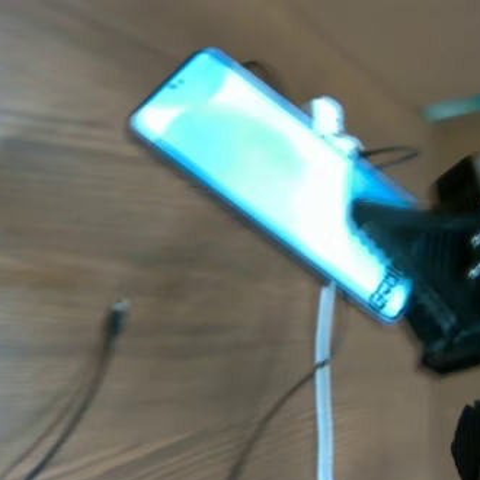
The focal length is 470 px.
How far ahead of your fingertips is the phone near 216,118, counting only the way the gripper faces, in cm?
Still 17 cm.

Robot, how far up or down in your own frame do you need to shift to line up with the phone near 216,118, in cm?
The phone near 216,118 is 3 cm up.

